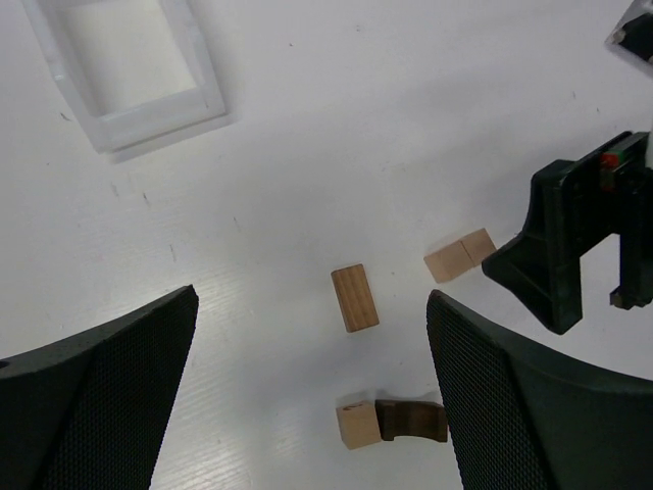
Camera-to-dark brown arch located at (x=410, y=419) range?
A) 364 millimetres
B) 638 millimetres
A
Find which of the white rectangular plastic bin located at (x=128, y=61) and the tan cube located at (x=357, y=423) lies farther from the camera.
A) the white rectangular plastic bin
B) the tan cube
A
Please compare the spot at pixel (x=620, y=36) and the spot at pixel (x=307, y=161) and say which is nearer to the camera.
A) the spot at pixel (x=307, y=161)
B) the spot at pixel (x=620, y=36)
B
What is the distance between the camera and the spot at pixel (x=65, y=418)?
A) 49 millimetres
B) 76 millimetres
B
Say which is nearer to the lens: the spot at pixel (x=290, y=90) or the spot at pixel (x=362, y=433).
A) the spot at pixel (x=290, y=90)
B) the spot at pixel (x=362, y=433)
B
Camera distance of the tan oblong block located at (x=354, y=296)?
A) 377 millimetres
B) 202 millimetres
A
Camera-to-spot at pixel (x=588, y=317) range?
A) 633 millimetres
B) 935 millimetres
C) 429 millimetres
C
Please report the distance between the lens and the spot at pixel (x=341, y=362).
A) 224 millimetres
B) 1058 millimetres
C) 630 millimetres
D) 376 millimetres
D
